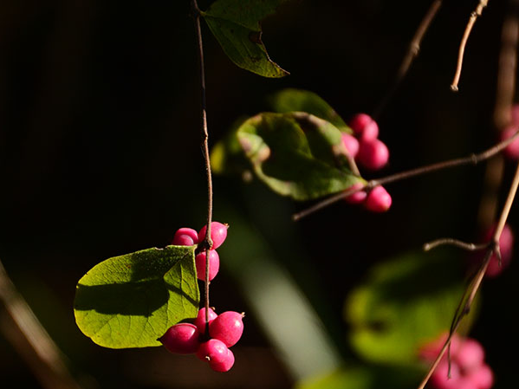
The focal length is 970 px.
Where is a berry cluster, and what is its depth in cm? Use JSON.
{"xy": [367, 161], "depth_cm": 17.9}
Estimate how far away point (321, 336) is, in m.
0.297
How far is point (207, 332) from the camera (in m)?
0.157
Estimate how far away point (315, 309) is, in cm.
30.7
